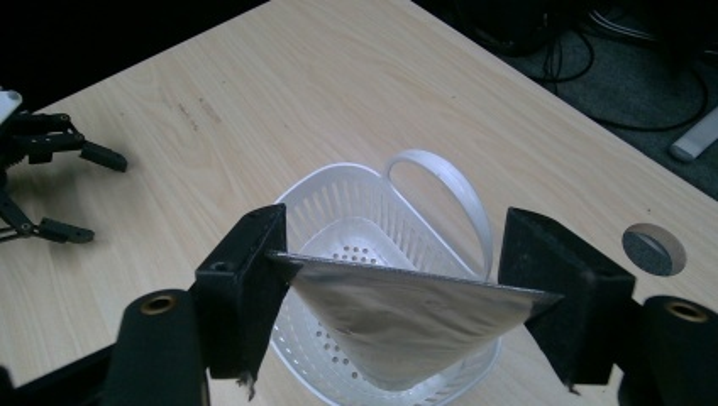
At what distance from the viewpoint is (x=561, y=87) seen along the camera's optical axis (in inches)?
53.07

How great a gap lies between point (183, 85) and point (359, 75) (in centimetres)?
22.0

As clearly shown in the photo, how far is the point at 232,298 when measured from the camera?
68mm

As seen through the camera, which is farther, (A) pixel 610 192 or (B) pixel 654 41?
(B) pixel 654 41

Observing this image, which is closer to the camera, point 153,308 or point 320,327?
point 153,308

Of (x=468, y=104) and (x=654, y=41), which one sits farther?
(x=654, y=41)

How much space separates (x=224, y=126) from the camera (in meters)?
0.418

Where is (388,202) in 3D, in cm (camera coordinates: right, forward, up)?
(2.1, 25.9, 0.0)

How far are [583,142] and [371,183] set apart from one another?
257mm

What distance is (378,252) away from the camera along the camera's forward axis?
325 millimetres

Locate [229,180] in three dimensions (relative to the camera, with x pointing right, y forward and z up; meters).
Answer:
(-0.133, 0.381, 0.023)

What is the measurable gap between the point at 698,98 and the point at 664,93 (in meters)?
0.105

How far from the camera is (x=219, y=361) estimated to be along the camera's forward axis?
7.2 cm

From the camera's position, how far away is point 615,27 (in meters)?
1.454

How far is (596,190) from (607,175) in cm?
2.3

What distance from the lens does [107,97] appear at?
0.454m

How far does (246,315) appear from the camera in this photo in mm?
72
